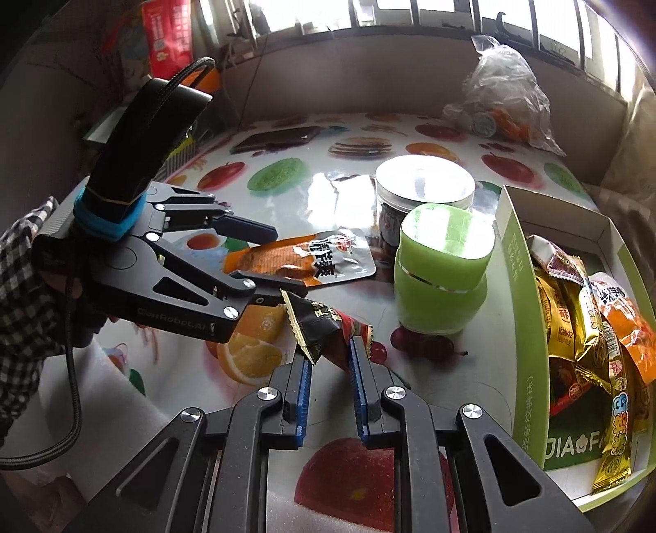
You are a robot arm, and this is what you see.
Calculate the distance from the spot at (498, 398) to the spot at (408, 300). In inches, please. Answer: 3.2 inches
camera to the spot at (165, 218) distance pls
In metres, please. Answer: 0.139 metres
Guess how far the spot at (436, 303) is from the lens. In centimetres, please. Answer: 11.4 centimetres
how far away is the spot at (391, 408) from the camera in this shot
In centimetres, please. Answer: 7.2 centimetres
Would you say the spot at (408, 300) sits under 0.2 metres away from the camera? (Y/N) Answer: Y
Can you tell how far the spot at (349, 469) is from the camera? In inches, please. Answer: 4.1 inches
